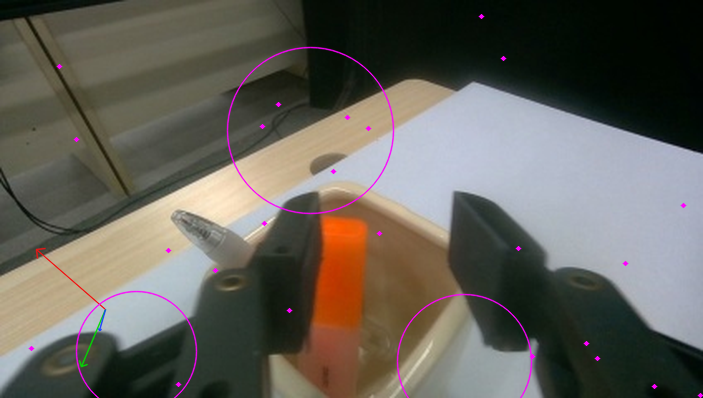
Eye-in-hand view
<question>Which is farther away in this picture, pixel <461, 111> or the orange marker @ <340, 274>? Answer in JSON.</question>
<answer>{"answer": "pixel <461, 111>"}</answer>
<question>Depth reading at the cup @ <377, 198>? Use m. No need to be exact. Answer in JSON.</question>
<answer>{"answer_m": 0.15}</answer>
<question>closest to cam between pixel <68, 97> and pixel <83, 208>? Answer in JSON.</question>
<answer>{"answer": "pixel <68, 97>"}</answer>
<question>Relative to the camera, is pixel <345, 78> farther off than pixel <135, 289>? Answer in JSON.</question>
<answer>{"answer": true}</answer>
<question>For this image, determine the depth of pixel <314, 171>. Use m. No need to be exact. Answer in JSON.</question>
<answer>{"answer_m": 0.38}</answer>
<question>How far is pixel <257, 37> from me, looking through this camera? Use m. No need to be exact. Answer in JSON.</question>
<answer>{"answer_m": 1.48}</answer>
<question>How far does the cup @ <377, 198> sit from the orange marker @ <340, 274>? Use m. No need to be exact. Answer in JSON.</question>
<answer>{"answer_m": 0.05}</answer>
